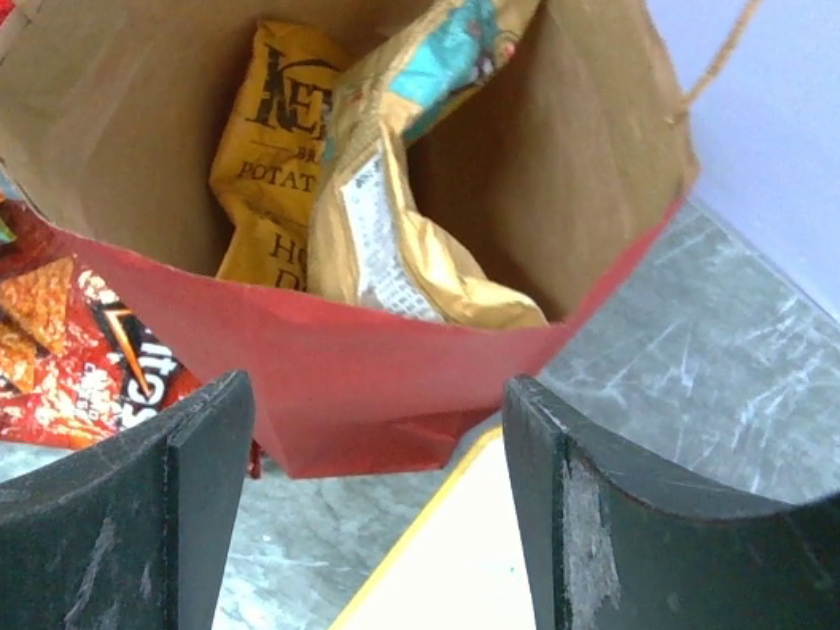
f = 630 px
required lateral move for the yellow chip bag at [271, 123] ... Left.
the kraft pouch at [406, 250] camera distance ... 237 millimetres.
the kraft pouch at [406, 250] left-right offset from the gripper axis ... Right 5 millimetres.
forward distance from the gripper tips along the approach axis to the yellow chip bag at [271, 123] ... 291 millimetres.
